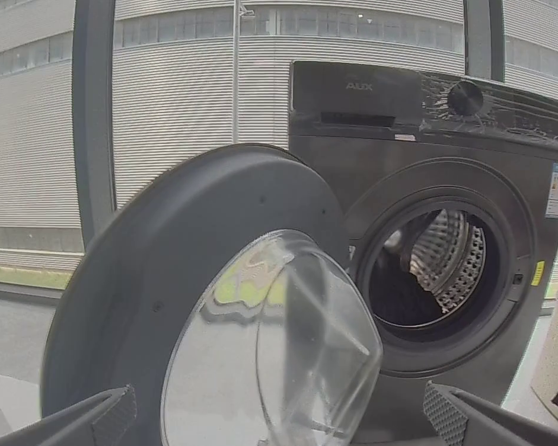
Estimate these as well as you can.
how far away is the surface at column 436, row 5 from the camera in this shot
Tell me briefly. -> The z-distance from the camera to the surface at column 436, row 5 is 99.0 cm.
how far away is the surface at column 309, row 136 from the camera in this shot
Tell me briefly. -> The z-distance from the camera to the surface at column 309, row 136 is 48.8 cm.
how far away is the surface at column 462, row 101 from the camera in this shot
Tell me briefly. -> The z-distance from the camera to the surface at column 462, row 101 is 45.8 cm.
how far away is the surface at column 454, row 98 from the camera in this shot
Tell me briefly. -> The z-distance from the camera to the surface at column 454, row 98 is 45.9 cm.
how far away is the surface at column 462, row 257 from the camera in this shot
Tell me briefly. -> The z-distance from the camera to the surface at column 462, row 257 is 66.2 cm.
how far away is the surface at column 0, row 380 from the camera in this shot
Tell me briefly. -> The z-distance from the camera to the surface at column 0, row 380 is 70.1 cm.
